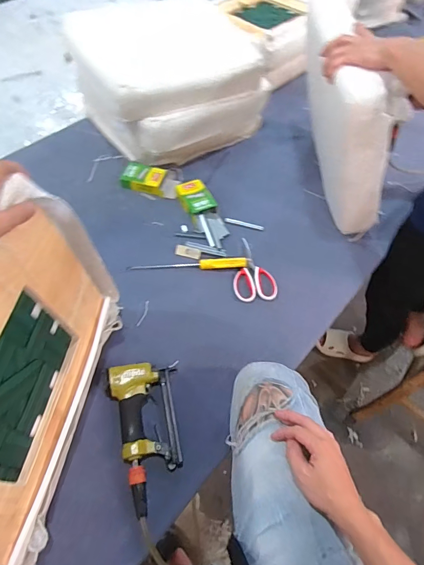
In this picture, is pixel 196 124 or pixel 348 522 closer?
pixel 348 522

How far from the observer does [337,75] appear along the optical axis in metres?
0.716

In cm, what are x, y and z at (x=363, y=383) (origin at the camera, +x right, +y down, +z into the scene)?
(63.2, 41.9, 152.7)

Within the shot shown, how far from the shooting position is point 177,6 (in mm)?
1183

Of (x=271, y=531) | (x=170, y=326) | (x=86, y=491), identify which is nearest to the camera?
(x=271, y=531)

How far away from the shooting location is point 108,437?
26.55 inches

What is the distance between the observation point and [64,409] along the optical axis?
62.1 cm

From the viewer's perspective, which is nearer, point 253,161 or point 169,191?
point 169,191

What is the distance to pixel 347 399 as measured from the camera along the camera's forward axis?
1.484 m

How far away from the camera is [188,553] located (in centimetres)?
113.3

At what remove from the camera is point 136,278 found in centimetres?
86.6

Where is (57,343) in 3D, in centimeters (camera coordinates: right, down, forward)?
(-25.4, 10.0, 60.3)

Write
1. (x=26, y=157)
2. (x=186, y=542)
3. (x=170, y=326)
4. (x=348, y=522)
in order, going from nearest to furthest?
(x=348, y=522), (x=170, y=326), (x=26, y=157), (x=186, y=542)

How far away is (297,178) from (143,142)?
462 millimetres

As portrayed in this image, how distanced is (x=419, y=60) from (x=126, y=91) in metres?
0.648

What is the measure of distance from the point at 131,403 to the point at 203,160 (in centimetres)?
74.4

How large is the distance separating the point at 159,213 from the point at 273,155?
429 mm

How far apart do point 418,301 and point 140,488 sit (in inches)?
39.39

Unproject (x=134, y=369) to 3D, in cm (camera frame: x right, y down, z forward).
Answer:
(-14.9, 16.9, 71.0)

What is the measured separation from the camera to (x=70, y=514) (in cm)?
61.1

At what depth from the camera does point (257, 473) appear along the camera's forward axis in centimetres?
55.4

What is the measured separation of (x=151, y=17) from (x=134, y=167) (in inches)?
20.59

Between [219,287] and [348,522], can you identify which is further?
[219,287]
